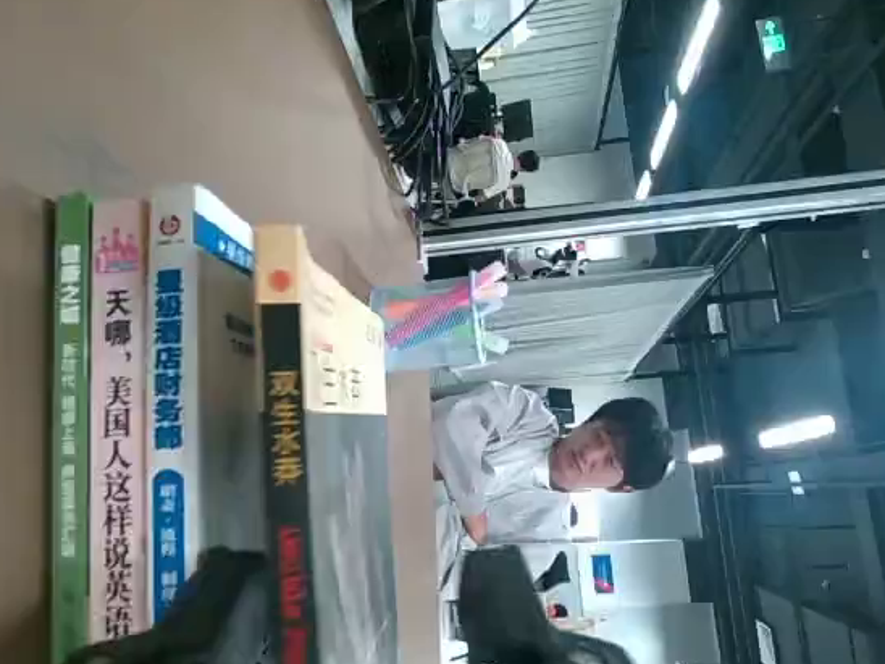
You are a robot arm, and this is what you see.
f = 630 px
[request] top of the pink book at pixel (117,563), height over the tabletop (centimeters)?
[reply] 2.8 centimetres
